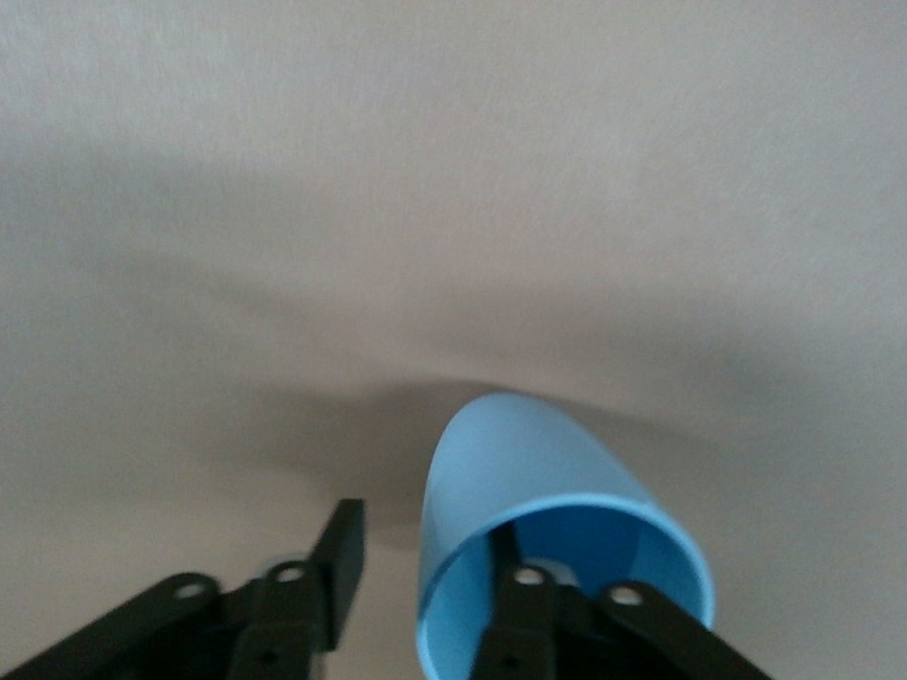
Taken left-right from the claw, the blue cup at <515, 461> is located 1.1 inches to the right.
